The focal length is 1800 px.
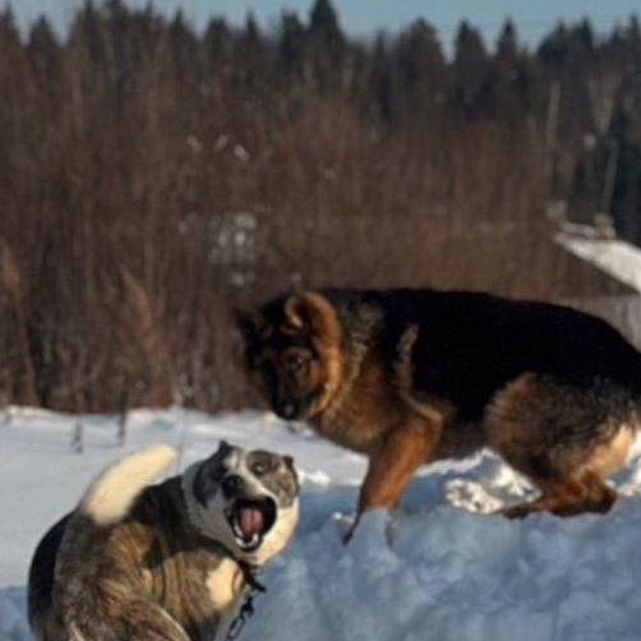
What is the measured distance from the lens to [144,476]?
5.98m

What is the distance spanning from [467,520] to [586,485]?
109cm

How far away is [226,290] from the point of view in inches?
734

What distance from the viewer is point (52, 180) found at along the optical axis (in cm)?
1868

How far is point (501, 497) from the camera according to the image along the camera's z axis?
27.2 ft

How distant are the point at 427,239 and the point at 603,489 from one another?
11739mm

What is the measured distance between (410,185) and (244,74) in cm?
242

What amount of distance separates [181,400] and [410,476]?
1010cm

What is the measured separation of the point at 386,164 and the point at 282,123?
1.22 meters

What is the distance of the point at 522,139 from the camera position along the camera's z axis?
889 inches

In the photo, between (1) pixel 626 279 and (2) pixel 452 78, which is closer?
(1) pixel 626 279

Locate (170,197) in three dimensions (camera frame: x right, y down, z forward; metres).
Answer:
(-1.55, -1.27, 18.61)

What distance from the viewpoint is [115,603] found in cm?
570

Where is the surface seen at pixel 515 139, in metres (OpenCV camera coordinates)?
(2.41, -2.24, 22.36)

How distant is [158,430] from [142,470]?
9.27 metres

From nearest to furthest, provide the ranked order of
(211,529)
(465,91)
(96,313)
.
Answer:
(211,529) → (96,313) → (465,91)

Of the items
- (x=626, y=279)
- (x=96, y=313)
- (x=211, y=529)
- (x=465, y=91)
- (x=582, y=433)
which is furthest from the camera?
(x=465, y=91)

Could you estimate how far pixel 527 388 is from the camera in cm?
790

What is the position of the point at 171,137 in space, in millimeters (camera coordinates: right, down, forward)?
(-1569, -1932, 18996)

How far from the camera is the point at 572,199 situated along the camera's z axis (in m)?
30.7

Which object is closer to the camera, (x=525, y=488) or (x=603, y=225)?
(x=525, y=488)

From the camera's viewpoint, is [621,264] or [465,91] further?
[465,91]

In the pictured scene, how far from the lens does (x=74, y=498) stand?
11.4 metres
